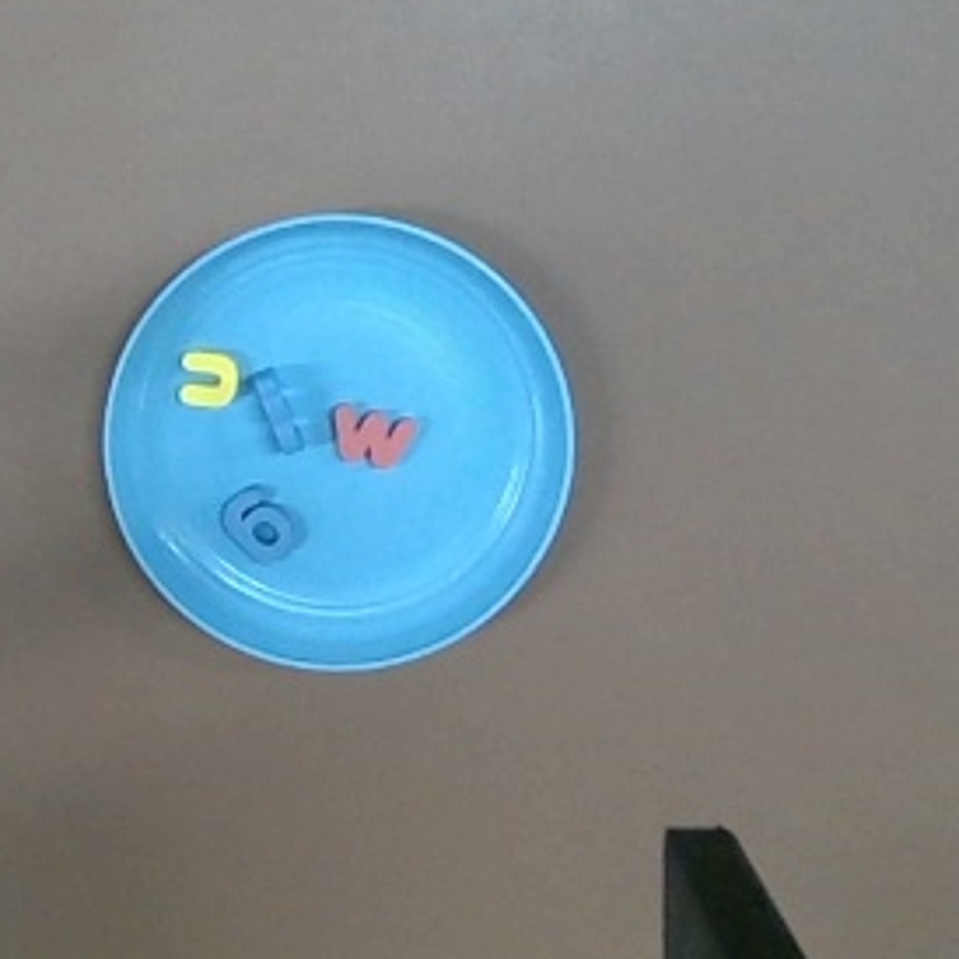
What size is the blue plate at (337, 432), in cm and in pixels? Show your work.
Physical size ~ 19.6 cm
Opposite edges: (106, 442), (572, 442)
Apparent size = 572 - 106 = 466 px
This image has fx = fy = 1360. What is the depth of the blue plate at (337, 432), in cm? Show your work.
Depth = focal length * physical size / apparent size = 1360 * 19.6 / 466 = 57.2 cm
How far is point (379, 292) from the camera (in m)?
0.58
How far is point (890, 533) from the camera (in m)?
0.60
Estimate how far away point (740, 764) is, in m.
0.62
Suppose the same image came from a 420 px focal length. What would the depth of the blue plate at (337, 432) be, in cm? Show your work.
Depth = focal length * physical size / apparent size = 420 * 19.6 / 466 = 17.7 cm
